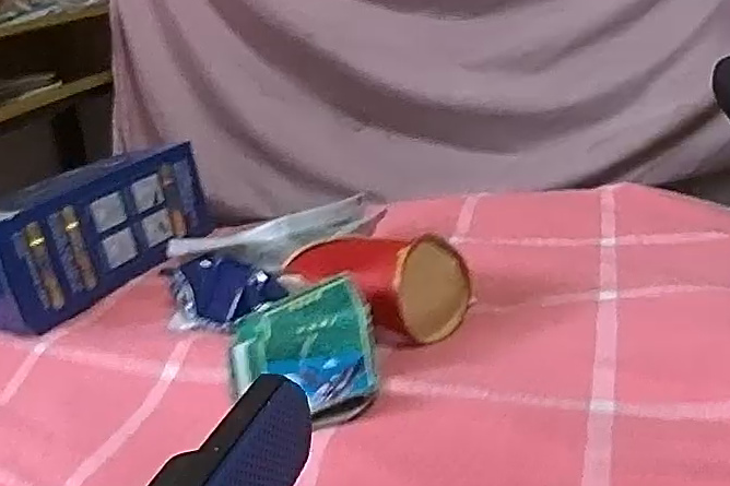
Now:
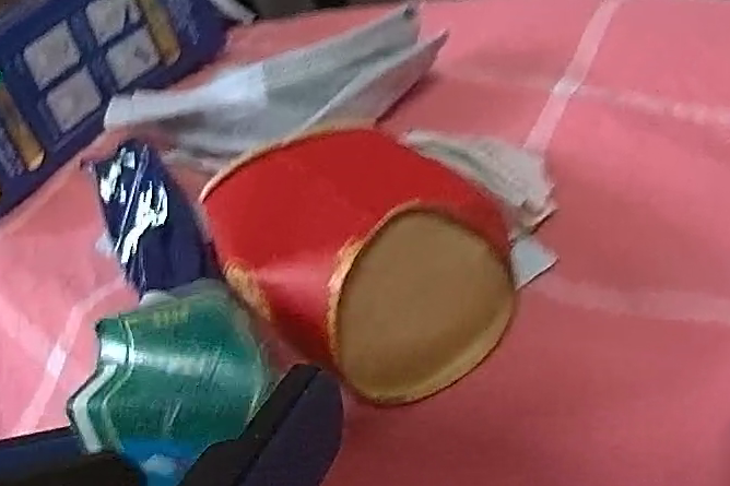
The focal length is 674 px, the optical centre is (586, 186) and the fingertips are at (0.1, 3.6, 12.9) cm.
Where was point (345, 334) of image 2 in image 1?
[403, 297]
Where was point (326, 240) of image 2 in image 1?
[385, 256]
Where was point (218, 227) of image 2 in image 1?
[306, 273]
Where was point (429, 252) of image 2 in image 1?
[433, 260]
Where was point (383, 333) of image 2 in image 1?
[417, 301]
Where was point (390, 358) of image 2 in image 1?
[419, 317]
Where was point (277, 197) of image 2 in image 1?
[339, 253]
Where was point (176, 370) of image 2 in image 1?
[306, 327]
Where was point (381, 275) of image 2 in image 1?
[415, 271]
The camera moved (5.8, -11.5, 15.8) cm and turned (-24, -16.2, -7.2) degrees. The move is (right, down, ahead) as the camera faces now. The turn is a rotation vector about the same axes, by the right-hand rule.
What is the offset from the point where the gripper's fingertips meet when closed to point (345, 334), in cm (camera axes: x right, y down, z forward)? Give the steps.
Same point in image 1: (403, 297)
Lens distortion: significant, but it mostly cancels in the depth
Corrected for the turn = (403, 297) rotated by (24, 16.2, 7.2) degrees = (604, -2)
Shift in y = -2 − 334 = -336 px
Pixels from centre = -2 − 186 = -188 px
Depth = (focal length × move down − pixels from centre × move ahead) / shift = (674 × (-11.5) − (-188) × 15.8) / (-336) = (-7751 − (-2970.4)) / (-336) = -4780.6 / (-336) = 14.2 cm
Right of the camera ≈ -5.4 cm
Down from the camera ≈ 3.3 cm
From the fingertips = (right, down, depth) − fingertips = (-5.4, 3.3, 14.2) − (0.1, 3.6, 12.9) = (-5.5, -0.3, 1.3) cm
If I closed now, would that point be between the fingertips? no
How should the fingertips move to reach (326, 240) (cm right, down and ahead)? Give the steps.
Same point in image 1: (385, 256)
Lens distortion: significant, but it mostly cancels in the depth
Corrected for the turn = (385, 256) rotated by (24, 16.2, 7.2) degrees = (589, -46)
Shift in y = -46 − 240 = -286 px
Pixels from centre = -46 − 186 = -232 px
Depth = (focal length × move down − pixels from centre × move ahead) / shift = (674 × (-11.5) − (-232) × 15.8) / (-286) = (-7751 − (-3665.6)) / (-286) = -4085.4 / (-286) = 14.3 cm
Right of the camera ≈ -5.9 cm
Down from the camera ≈ 1.2 cm
From the fingertips = (right, down, depth) − fingertips = (-5.9, 1.2, 14.3) − (0.1, 3.6, 12.9) = (-6.0, -2.4, 1.4) cm
If I closed now, would that point be between the fingertips? no
